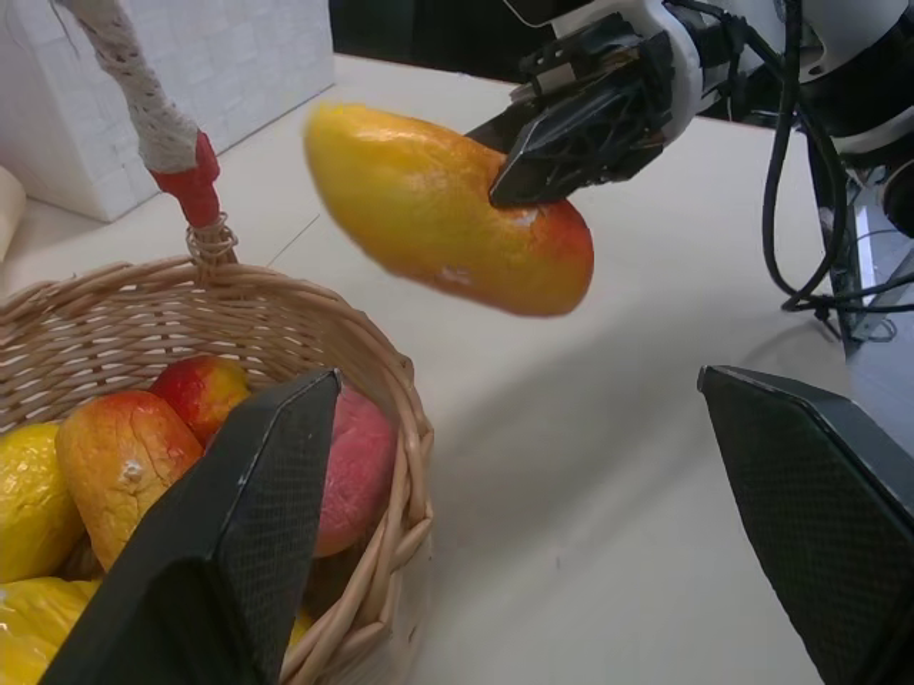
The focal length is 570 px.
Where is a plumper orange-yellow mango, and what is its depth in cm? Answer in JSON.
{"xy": [402, 181], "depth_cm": 16.6}
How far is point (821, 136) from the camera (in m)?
0.267
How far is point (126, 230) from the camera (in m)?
0.441
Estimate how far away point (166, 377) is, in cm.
24.2
